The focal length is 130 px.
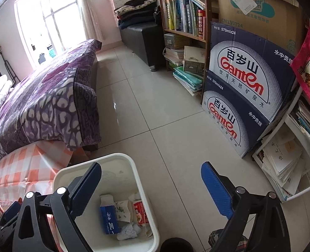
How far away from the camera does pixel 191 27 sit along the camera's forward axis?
0.540 metres

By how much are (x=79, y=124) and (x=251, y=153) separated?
0.742m

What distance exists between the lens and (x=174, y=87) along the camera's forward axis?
858mm

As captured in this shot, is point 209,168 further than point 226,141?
No

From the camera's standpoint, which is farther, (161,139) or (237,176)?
(161,139)

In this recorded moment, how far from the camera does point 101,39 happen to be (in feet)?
5.385

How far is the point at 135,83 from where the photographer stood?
3.093 ft

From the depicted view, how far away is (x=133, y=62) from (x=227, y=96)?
111.0cm

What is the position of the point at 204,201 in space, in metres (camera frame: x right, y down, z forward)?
(0.188, 0.281, 0.396)

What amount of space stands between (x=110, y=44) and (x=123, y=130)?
196.0 cm

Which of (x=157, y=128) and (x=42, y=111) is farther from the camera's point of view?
(x=157, y=128)

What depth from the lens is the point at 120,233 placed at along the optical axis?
1.009 feet

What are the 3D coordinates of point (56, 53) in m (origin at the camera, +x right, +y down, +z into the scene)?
(-1.796, -1.354, 1.555)

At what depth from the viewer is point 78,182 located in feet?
0.241

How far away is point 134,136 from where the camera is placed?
623 millimetres

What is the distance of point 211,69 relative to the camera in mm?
504

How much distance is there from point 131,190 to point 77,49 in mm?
1099
